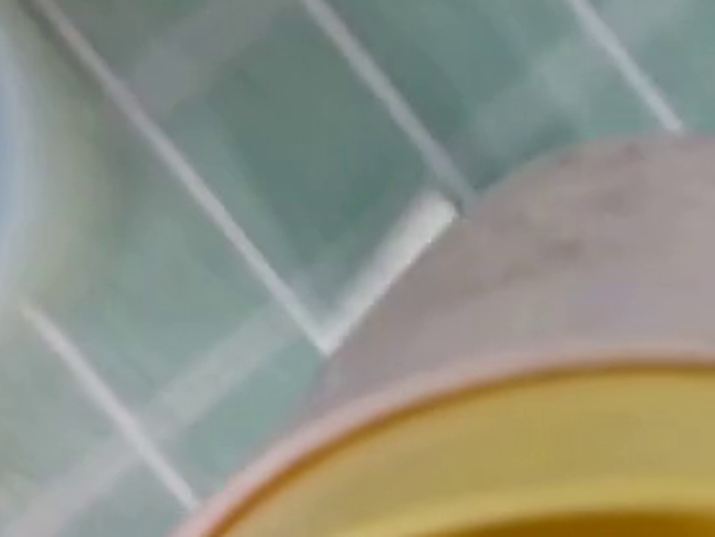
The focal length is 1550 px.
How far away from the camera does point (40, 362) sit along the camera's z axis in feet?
1.077

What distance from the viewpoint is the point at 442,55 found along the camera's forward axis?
0.325 m

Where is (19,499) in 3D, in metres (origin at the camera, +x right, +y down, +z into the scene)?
(-0.069, 0.048, 0.329)

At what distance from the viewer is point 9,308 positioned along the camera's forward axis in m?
0.326

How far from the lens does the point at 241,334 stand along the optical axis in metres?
0.327

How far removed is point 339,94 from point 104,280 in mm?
62

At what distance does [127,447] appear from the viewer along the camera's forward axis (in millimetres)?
328

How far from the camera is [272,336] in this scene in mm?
327

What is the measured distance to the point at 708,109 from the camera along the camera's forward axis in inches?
12.73

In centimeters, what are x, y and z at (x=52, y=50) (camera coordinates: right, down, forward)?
(-6.2, -4.5, 32.8)

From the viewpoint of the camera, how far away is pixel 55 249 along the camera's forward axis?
310 mm

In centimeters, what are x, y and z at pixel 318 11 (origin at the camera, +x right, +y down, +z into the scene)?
(-0.8, -5.3, 32.6)

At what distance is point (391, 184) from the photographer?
326mm

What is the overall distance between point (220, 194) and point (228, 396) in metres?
0.042
